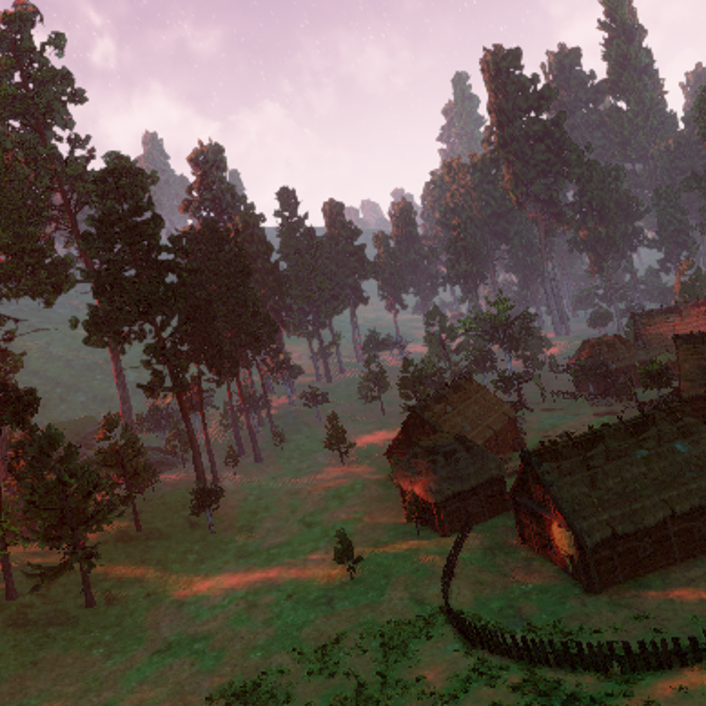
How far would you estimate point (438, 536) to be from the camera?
46723mm

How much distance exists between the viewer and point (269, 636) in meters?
37.7

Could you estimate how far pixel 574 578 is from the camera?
38.9m

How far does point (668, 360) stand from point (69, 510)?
67.6 m

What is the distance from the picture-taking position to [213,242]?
68.1 m

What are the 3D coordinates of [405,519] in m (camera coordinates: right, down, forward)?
(4.24, 13.94, 50.87)

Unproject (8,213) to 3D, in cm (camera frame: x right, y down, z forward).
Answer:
(-3644, -1478, 5785)

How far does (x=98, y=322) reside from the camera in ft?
184

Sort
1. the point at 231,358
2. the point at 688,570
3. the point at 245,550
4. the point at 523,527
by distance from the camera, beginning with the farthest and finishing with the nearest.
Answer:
the point at 231,358, the point at 245,550, the point at 523,527, the point at 688,570

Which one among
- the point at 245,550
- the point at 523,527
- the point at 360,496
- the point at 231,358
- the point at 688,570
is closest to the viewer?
the point at 688,570

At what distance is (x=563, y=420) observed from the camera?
67324mm

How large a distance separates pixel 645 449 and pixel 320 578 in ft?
78.9

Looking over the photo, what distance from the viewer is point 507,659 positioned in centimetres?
2982

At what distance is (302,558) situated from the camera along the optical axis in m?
47.1

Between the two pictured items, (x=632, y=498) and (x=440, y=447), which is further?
(x=440, y=447)

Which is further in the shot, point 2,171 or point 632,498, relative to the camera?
point 2,171

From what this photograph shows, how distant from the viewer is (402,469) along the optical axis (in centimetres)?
5019

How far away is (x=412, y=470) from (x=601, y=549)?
15457mm

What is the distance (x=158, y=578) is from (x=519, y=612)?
28.1m

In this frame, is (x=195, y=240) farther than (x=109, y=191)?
Yes

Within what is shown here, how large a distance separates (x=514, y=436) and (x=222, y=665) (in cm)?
3826

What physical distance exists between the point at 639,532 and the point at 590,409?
3375cm

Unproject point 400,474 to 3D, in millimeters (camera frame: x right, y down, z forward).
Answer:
(3762, 10023, 50120)
